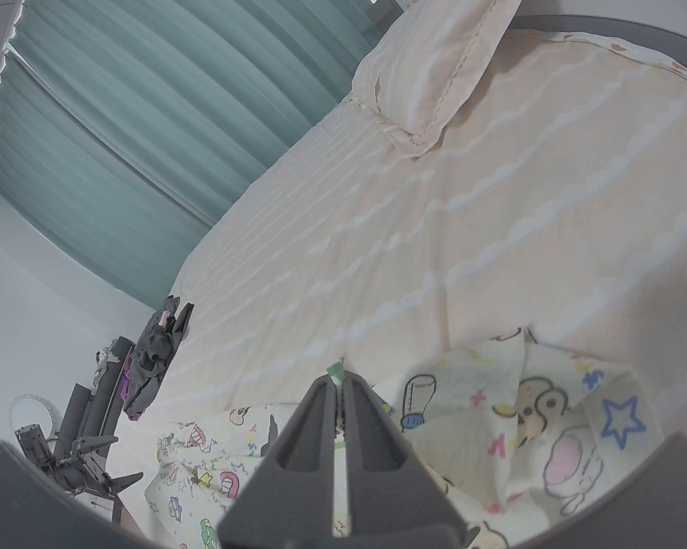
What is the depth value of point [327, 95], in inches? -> 46.0in.
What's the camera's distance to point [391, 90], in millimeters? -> 335mm.
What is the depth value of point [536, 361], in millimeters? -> 108mm.
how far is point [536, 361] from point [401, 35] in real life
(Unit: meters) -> 0.700m.
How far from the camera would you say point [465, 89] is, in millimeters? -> 267mm.
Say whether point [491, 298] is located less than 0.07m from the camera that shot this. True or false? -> False.
